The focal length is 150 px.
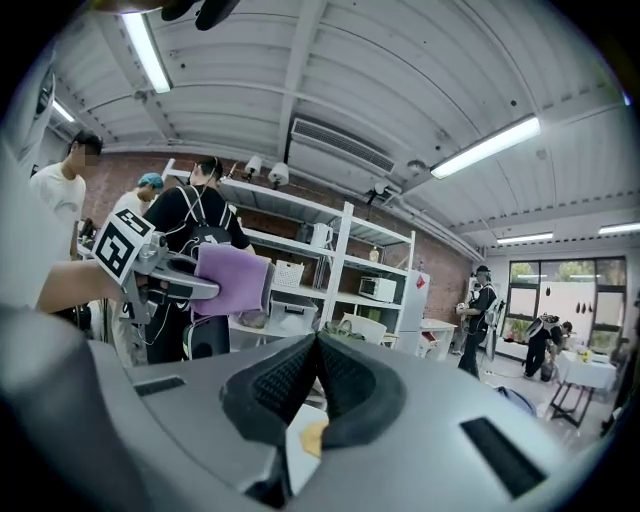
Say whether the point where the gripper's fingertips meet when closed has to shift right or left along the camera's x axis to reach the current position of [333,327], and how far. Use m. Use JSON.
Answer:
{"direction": "right", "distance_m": 0.150}

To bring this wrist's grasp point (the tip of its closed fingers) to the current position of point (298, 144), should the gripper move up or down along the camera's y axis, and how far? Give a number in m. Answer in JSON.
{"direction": "up", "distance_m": 1.359}

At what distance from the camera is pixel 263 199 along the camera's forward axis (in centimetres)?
144.5

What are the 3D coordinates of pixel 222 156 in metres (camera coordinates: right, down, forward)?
(-1.384, -1.484, 1.705)

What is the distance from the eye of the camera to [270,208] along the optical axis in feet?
5.547

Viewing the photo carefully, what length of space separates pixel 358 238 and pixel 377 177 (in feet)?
2.930

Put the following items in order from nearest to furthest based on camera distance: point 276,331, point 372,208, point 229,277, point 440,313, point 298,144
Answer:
point 229,277 < point 276,331 < point 298,144 < point 372,208 < point 440,313

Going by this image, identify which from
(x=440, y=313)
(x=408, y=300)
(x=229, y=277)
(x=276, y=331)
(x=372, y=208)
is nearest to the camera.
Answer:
(x=229, y=277)

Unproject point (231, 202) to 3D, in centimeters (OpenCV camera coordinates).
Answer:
(-110.0, -72.0, 168.3)

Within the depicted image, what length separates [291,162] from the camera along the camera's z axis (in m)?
1.808

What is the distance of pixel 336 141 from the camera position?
1.381m

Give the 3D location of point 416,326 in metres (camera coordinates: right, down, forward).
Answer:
(1.383, 0.950, 1.821)

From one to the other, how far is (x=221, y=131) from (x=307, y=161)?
135.7 cm

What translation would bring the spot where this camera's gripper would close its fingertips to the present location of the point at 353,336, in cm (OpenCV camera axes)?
(32.5, 65.3, 117.3)

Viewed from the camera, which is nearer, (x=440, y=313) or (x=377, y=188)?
(x=377, y=188)

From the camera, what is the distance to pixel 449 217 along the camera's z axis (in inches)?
101.44

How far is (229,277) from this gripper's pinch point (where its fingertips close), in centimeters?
19.1

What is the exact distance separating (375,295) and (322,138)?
1.829 metres

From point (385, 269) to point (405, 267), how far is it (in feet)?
1.585

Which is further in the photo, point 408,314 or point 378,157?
point 408,314

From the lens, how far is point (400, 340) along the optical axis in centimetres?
170.7

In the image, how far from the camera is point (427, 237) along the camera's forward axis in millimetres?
2732

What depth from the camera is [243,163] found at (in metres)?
1.805

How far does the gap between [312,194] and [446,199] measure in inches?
92.46

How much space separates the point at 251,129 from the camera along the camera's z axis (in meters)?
1.514

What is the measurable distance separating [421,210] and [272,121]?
253.6 centimetres
